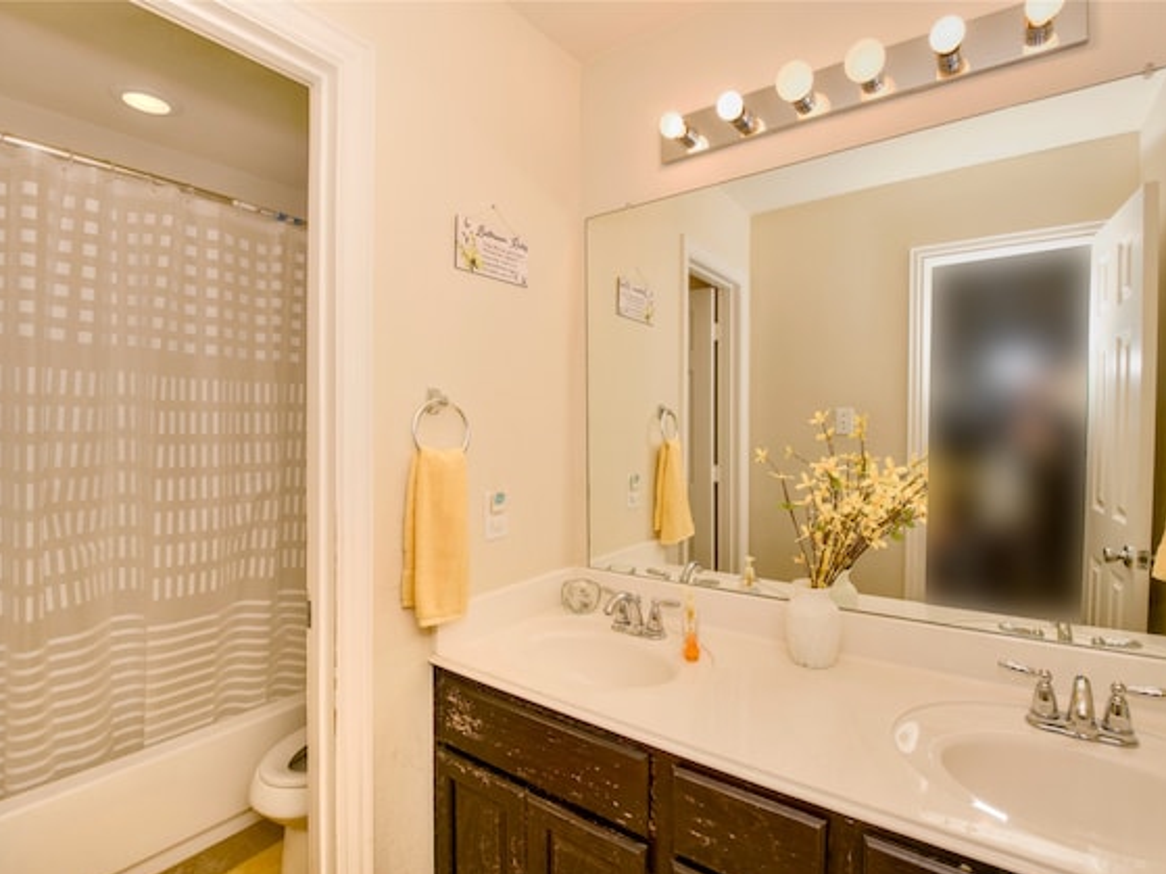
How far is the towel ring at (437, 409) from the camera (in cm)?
136.3
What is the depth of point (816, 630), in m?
1.26
